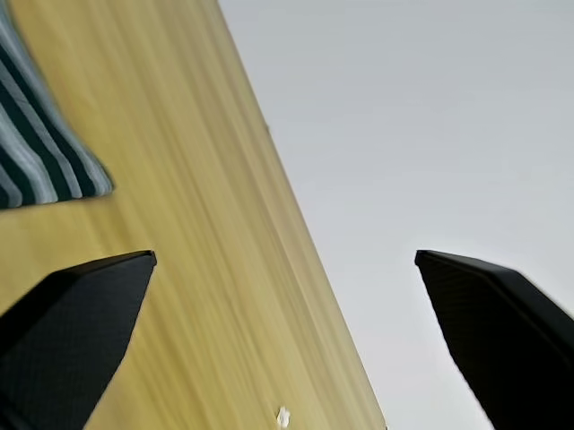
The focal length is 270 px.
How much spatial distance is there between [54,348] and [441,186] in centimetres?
69.1

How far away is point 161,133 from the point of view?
0.32m

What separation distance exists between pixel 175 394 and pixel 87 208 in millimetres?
155

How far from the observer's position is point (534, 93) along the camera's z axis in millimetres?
552

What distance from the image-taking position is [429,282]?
0.292 feet

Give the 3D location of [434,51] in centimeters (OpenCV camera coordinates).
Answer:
(31.4, -38.7, 58.3)

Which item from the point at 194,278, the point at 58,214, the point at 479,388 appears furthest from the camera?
the point at 194,278

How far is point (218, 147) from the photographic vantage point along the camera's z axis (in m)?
0.45

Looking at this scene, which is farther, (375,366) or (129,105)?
(375,366)

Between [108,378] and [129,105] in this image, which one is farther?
[129,105]

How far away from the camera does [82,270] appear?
64 mm

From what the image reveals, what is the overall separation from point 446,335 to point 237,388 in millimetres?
256

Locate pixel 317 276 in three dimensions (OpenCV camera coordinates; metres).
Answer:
(0.076, 0.113, 0.686)

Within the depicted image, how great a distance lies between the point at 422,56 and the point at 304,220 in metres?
0.44

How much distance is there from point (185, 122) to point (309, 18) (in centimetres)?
46.4

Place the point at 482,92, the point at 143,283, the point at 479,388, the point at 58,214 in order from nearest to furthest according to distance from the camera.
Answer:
the point at 479,388 < the point at 143,283 < the point at 58,214 < the point at 482,92

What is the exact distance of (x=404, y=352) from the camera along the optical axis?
2.182ft

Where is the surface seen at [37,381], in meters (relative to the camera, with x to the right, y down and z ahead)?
(-0.046, 0.027, 0.049)

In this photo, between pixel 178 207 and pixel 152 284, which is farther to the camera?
pixel 178 207

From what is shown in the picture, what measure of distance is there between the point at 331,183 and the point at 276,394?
484 millimetres

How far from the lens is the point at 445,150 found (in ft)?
1.98

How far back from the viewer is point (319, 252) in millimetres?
705

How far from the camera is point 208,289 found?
11.52 inches
